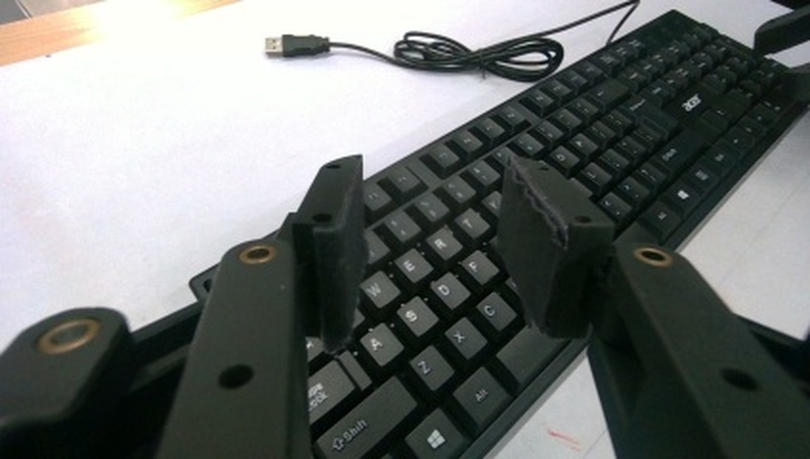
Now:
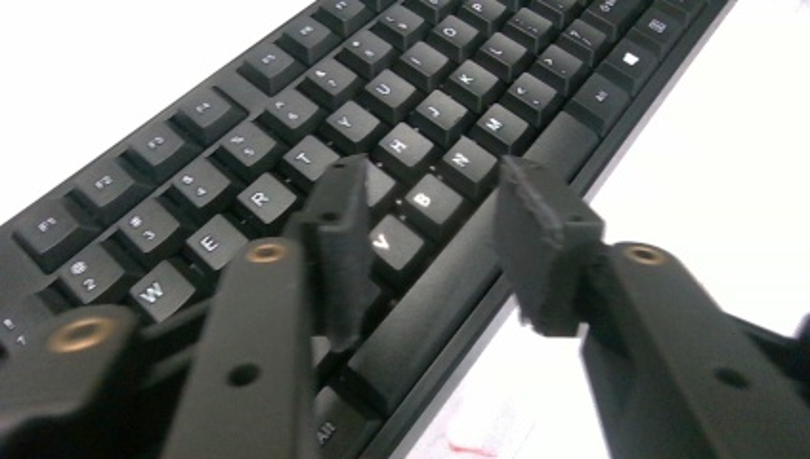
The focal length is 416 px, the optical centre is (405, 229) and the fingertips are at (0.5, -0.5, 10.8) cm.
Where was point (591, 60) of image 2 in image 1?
[655, 191]
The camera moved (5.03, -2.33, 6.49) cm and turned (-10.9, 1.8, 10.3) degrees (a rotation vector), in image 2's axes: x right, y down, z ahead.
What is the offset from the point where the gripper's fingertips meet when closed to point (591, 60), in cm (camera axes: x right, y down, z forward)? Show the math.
In image 1: (655, 191)
Lens distortion: small
Without the rotation = (655, 191) rotated by (10.9, -1.8, -10.3) degrees = (630, 66)
Parallax in x = 630 − 591 = 39 px
Pixels from centre = 630 − 405 = 225 px
Depth = (focal length × move right − pixels from centre × move ahead) ÷ parallax = (416 × 5.03 − 225 × 6.49) ÷ 39 = (2092.48 − 1460.25) ÷ 39 = 632.23 ÷ 39 = 16.2 cm
Right of the camera = (x − centre x) × depth ÷ focal length = (591 − 405) × 16.2 ÷ 416 = 7.2 cm
Down from the camera = (y − centre y) × depth ÷ focal length = (60 − 229) × 16.2 ÷ 416 = -6.6 cm
From the fingertips = (right, down, depth) − fingertips = (7.2, -6.6, 16.2) − (0.5, -0.5, 10.8) = (6.7, -6.1, 5.4) cm
Would the fingertips close on that exact spot? no
